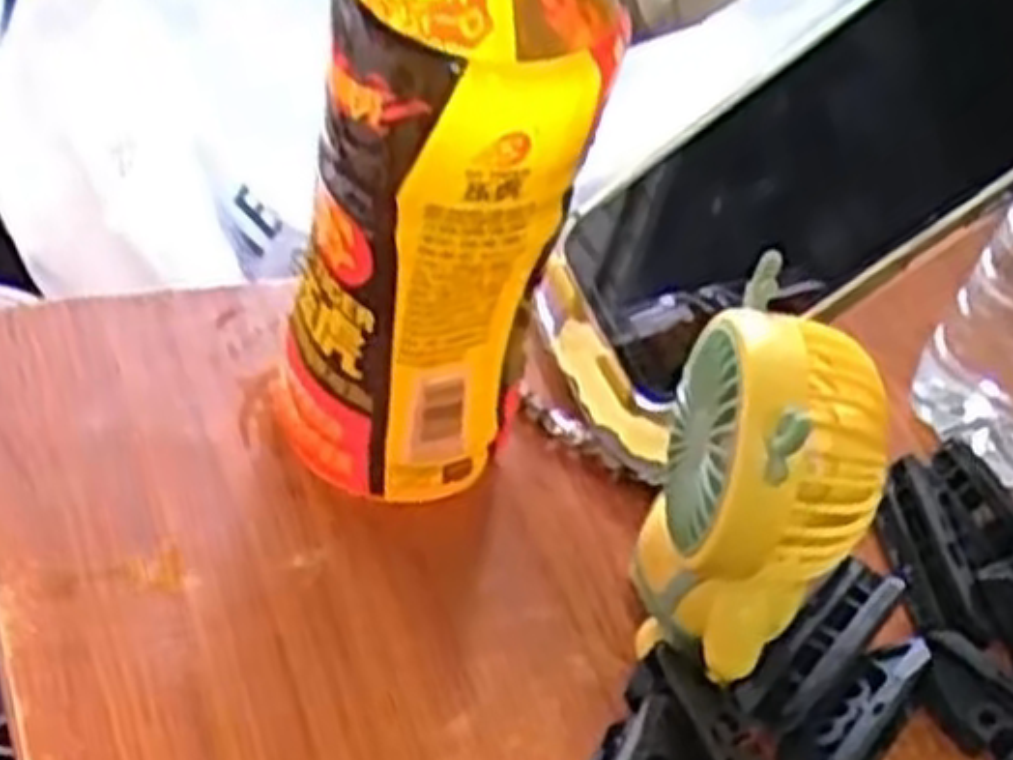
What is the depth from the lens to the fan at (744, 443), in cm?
38.0
